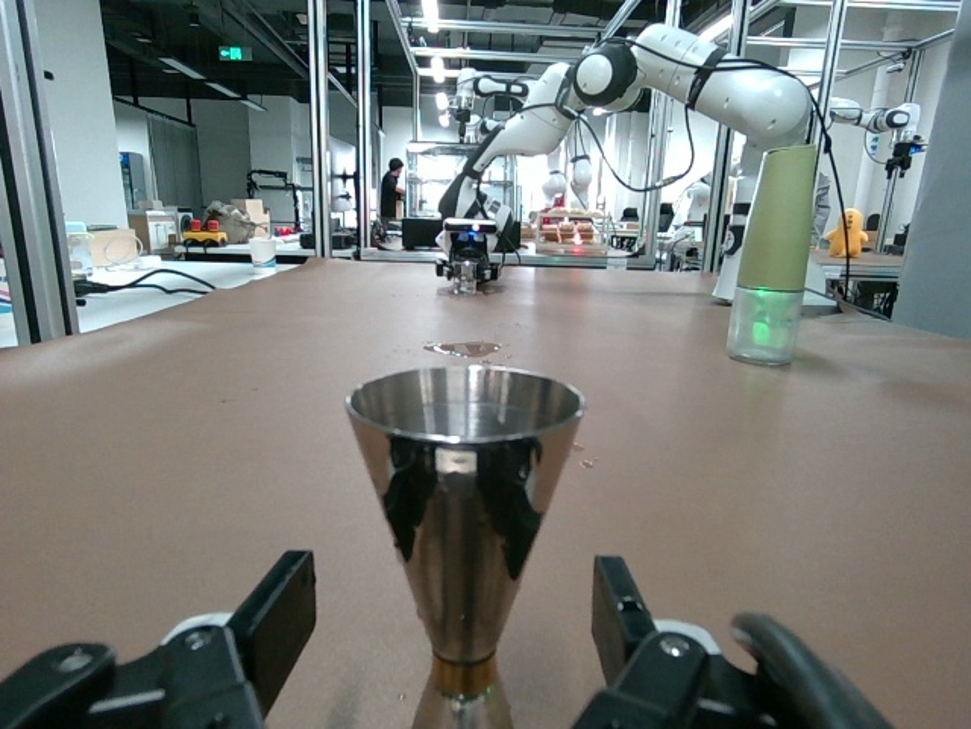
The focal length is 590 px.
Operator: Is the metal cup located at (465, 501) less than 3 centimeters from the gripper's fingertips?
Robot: no
